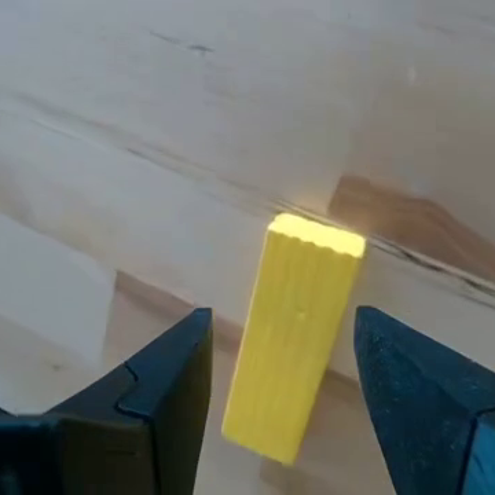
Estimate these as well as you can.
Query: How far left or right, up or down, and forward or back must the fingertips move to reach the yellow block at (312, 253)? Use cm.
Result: 0.6 cm to the right / 1.7 cm up / 0.5 cm forward
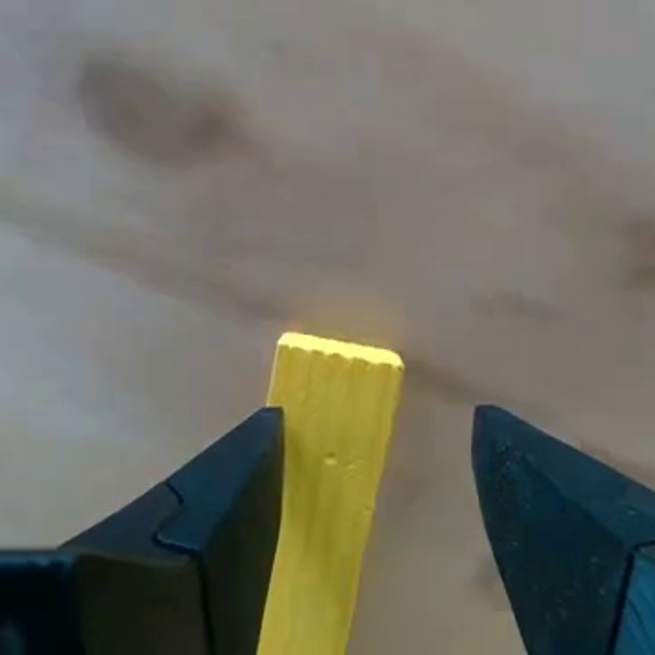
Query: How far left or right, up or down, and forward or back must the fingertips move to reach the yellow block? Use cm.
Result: 0.9 cm to the left / 0.9 cm up / 0.3 cm forward
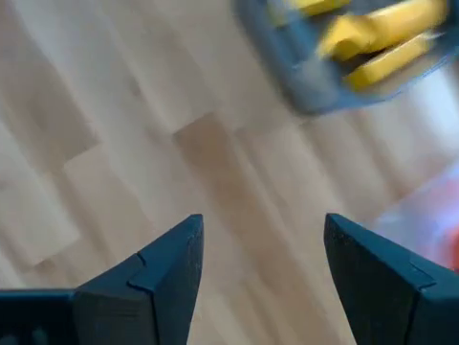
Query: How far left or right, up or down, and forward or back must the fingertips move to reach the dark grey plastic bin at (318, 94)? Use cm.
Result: 4.1 cm to the right / 3.3 cm up / 10.8 cm forward
